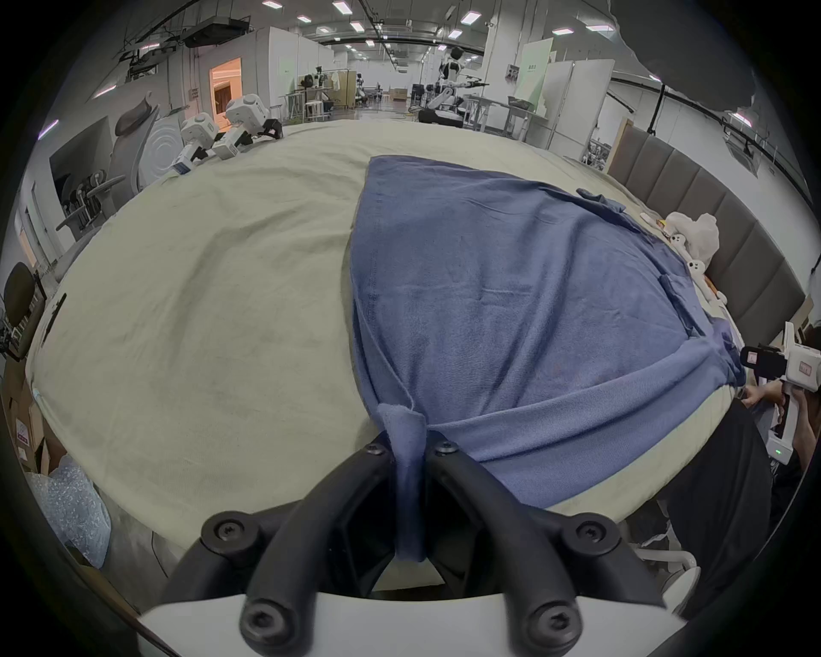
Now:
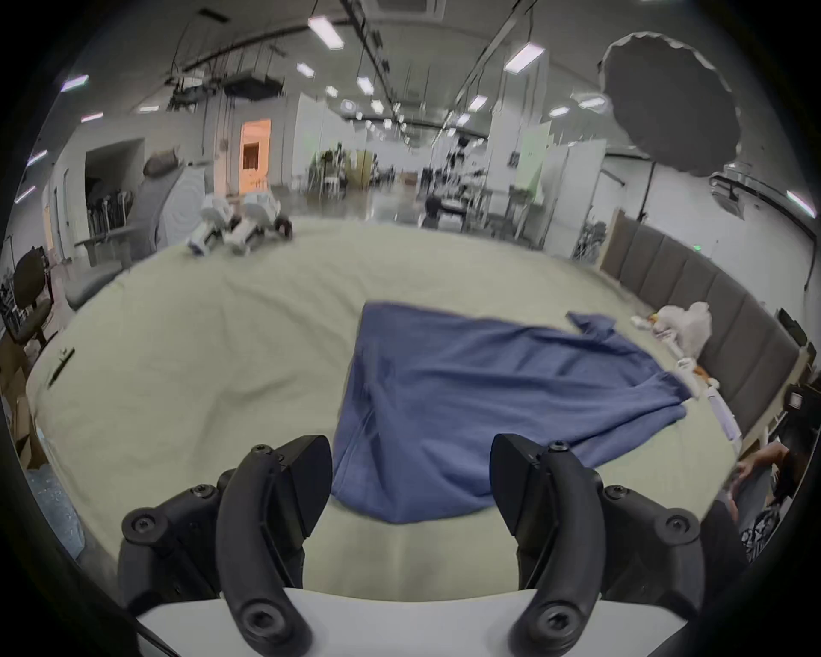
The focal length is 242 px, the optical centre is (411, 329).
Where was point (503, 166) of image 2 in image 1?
[501, 79]
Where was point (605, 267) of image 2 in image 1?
[612, 173]
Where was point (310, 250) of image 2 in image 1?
[304, 139]
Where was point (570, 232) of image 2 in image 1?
[574, 144]
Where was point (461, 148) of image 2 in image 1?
[454, 60]
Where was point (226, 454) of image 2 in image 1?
[220, 282]
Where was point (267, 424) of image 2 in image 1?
[269, 245]
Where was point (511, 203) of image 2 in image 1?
[511, 116]
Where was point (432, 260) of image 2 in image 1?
[434, 139]
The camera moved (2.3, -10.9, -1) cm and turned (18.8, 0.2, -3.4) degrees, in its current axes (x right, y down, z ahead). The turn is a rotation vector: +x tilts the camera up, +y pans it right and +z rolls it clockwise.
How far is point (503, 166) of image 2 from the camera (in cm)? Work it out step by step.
In image 1: (501, 79)
Lens distortion: too large to triangulate
Depth by eye ≈ 442.0 cm
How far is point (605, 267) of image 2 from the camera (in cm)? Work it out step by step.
In image 1: (612, 173)
Lens distortion: too large to triangulate
Depth by eye ≈ 99.6 cm
